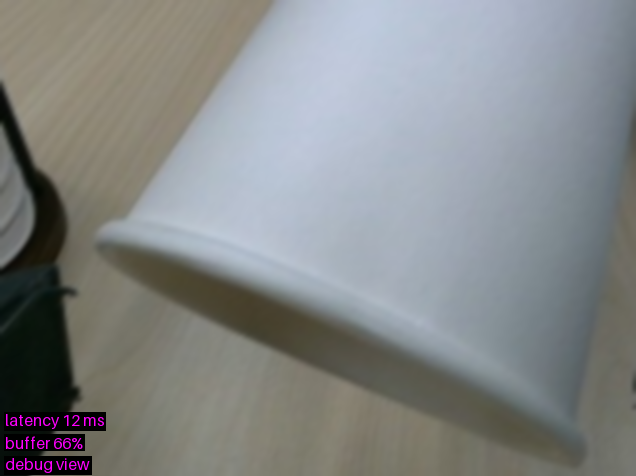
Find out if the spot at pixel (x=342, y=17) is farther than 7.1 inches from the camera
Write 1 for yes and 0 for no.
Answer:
0
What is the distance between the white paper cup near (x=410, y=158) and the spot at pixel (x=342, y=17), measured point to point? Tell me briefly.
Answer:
1.0 inches or so.
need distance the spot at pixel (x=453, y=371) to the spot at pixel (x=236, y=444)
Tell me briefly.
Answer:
Around 6.0 inches.
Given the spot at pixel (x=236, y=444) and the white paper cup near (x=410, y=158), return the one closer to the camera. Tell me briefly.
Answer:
Closer: the white paper cup near (x=410, y=158)
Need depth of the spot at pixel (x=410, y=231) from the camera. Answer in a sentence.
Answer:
It's about 2.7 inches away.
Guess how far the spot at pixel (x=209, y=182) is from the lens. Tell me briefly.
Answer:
About 2.9 inches from the camera.
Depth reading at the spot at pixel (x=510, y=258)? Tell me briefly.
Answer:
Roughly 2.8 inches from the viewpoint.
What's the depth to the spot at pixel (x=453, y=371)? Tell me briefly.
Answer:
Looks like 2.5 inches.
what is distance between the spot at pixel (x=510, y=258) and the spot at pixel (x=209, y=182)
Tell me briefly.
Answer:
Somewhere around 1.5 inches.
